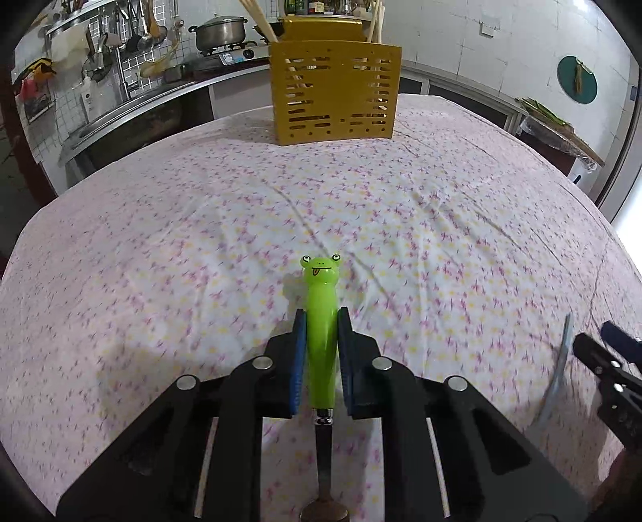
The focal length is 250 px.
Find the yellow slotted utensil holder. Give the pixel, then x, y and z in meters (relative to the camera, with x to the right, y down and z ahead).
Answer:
(335, 98), at (0.018, -0.184, 0.248)

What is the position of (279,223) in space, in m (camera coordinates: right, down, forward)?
(-0.032, -0.026, 0.189)

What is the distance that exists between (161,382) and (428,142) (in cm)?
38.4

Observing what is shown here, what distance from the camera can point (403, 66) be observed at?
3.302ft

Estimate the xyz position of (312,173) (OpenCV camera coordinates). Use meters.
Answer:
(-0.008, -0.081, 0.234)

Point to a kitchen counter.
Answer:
(161, 105)

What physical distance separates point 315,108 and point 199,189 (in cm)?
15.9

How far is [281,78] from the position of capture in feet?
0.705

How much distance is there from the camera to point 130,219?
0.194m

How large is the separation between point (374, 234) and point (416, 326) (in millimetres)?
76

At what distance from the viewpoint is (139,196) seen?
0.219 m

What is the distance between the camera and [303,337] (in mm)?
98

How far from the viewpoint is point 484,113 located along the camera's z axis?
935mm

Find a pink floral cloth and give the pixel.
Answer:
[421,225]

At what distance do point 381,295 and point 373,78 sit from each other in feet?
0.819

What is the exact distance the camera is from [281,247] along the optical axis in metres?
0.173

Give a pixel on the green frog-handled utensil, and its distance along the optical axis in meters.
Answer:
(320, 313), 0.115 meters

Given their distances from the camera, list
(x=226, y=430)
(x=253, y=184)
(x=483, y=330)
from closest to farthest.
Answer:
(x=226, y=430)
(x=483, y=330)
(x=253, y=184)

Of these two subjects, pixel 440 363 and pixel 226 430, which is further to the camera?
pixel 440 363

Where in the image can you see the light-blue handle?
[558, 382]

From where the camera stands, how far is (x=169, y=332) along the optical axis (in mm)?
129

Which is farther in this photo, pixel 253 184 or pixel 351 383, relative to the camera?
pixel 253 184
